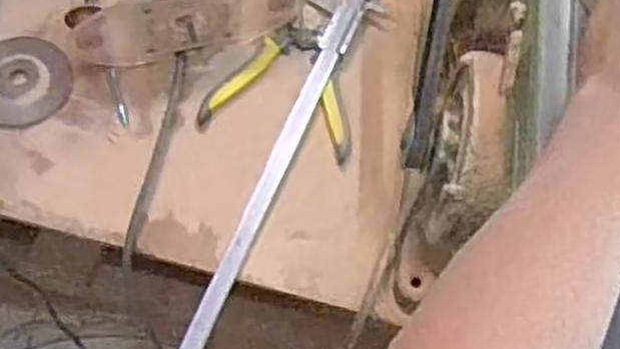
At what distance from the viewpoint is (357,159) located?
678 mm

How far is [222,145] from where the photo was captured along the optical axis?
2.222 feet

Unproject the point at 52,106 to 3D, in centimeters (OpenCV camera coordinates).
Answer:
(-22.2, -5.9, 66.9)

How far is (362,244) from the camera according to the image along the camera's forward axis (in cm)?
65.1

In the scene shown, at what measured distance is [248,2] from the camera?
689 millimetres

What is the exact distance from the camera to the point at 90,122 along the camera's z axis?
0.67m

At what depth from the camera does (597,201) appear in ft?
1.03

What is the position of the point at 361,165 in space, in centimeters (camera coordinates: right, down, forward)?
(4.3, -0.8, 67.7)

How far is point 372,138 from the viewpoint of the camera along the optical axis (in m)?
0.69

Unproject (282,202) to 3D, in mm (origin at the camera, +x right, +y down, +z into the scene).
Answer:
(-23, 22, 655)

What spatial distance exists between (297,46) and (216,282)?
8.91 inches

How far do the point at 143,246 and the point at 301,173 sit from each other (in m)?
0.14

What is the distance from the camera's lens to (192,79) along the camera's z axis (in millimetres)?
687

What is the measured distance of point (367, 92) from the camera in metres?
0.70

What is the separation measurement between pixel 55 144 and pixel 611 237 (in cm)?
48.3

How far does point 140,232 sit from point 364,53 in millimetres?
253
